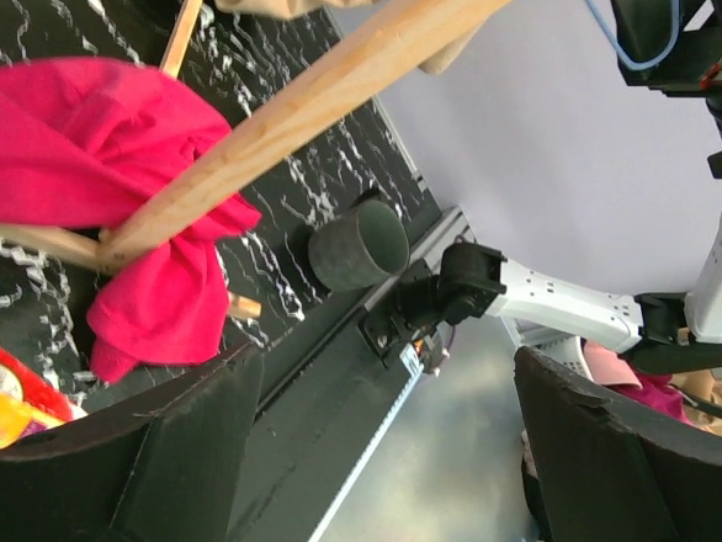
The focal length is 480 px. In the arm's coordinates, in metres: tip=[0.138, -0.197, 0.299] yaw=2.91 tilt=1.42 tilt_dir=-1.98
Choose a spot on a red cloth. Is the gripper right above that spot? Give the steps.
Red cloth: at (96, 131)
Spot straight below the gripper: (52, 436)
Gap right in the image ≈ -0.055 m, ignoring height (the point only appears right of the landing spot because of the viewpoint)
Gap up in the image ≈ 0.181 m
Image right, in the arm's axes = (cos(yaw), sin(yaw)) = (cos(2.91), sin(2.91)) = (-0.973, 0.230)
Image up, in the arm's axes = (-sin(yaw), cos(yaw)) = (-0.230, -0.973)
Move = gap right * image right + gap up * image up = -0.055 * (-0.973, 0.230) + 0.181 * (-0.230, -0.973) = (0.012, -0.189) m
Goal = tip + move = (0.138, -0.197) + (0.012, -0.189) = (0.150, -0.386) m
Length of the move = sqrt(0.012^2 + (-0.189)^2) = 0.189 m
Lined up (within 0.02 m)? 0.189 >= 0.02, so no
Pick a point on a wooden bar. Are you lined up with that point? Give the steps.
Wooden bar: at (428, 14)
Spot straight below the gripper: (52, 436)
Gap right in the image ≈ -0.013 m, ignoring height (the point only appears right of the landing spot because of the viewpoint)
Gap up in the image ≈ 0.124 m
Image right, in the arm's axes = (cos(yaw), sin(yaw)) = (cos(2.91), sin(2.91)) = (-0.973, 0.230)
Image up, in the arm's axes = (-sin(yaw), cos(yaw)) = (-0.230, -0.973)
Move = gap right * image right + gap up * image up = -0.013 * (-0.973, 0.230) + 0.124 * (-0.230, -0.973) = (-0.016, -0.124) m
Goal = tip + move = (0.138, -0.197) + (-0.016, -0.124) = (0.122, -0.321) m
Length of the move = sqrt((-0.016)^2 + (-0.124)^2) = 0.125 m
Lined up (within 0.02 m)? 0.125 >= 0.02, so no
